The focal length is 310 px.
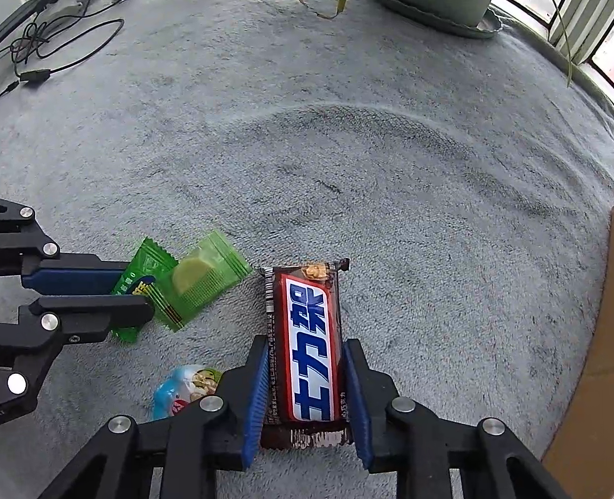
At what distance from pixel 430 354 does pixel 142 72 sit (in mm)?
278

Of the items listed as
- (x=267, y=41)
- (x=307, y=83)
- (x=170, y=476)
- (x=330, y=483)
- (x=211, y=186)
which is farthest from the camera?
(x=267, y=41)

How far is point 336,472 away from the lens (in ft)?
0.341

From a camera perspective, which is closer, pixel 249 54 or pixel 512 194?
pixel 512 194

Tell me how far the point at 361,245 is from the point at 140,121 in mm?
163

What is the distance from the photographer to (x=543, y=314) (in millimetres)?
127

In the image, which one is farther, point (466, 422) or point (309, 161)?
point (309, 161)

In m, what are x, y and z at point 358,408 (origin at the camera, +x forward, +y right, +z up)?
(0.078, 0.015, -0.045)

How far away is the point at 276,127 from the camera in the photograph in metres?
0.163

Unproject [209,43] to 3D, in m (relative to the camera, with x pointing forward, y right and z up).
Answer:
(0.201, -0.079, 0.172)

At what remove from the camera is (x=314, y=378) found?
0.099 meters

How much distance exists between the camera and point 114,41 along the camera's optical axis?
0.219 meters

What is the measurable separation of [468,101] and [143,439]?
0.252 meters

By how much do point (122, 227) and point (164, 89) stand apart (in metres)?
0.110

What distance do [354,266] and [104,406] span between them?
14.1cm

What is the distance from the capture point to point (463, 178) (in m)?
0.154

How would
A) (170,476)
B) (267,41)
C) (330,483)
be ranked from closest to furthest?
(170,476) < (330,483) < (267,41)

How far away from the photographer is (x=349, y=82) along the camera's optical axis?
0.178m

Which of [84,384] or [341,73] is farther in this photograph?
[341,73]

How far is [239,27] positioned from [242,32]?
0.034 feet

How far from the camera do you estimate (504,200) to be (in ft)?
0.490

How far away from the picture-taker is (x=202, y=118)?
0.168 metres

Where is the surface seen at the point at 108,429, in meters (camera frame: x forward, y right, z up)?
(0.057, -0.052, -0.046)
